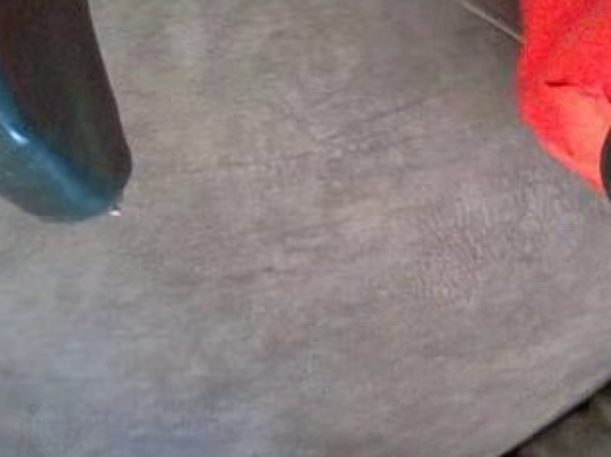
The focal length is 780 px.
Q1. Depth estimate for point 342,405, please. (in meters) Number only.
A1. 0.399

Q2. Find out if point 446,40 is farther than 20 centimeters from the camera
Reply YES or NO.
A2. YES

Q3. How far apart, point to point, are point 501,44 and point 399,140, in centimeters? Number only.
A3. 6.1

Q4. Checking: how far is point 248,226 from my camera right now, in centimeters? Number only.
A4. 31.6

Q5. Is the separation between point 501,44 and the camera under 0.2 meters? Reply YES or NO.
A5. NO

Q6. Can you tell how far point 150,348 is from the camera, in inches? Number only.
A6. 14.0

